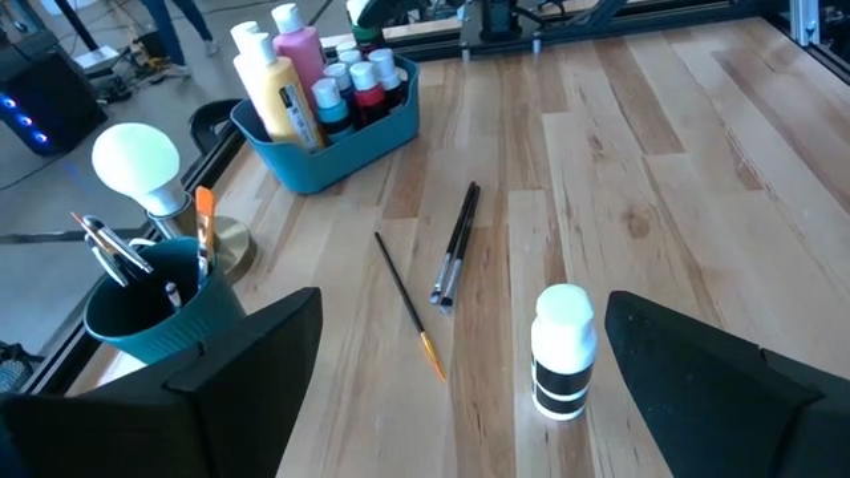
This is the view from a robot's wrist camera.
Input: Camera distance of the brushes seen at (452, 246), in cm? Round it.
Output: Approximately 39 cm.
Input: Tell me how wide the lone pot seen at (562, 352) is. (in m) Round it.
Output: Approximately 0.03 m.
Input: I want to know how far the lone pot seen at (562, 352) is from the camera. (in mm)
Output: Approximately 217 mm.
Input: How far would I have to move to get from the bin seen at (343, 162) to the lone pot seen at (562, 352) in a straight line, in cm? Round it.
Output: Approximately 34 cm.
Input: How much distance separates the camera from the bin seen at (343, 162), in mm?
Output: Approximately 480 mm.
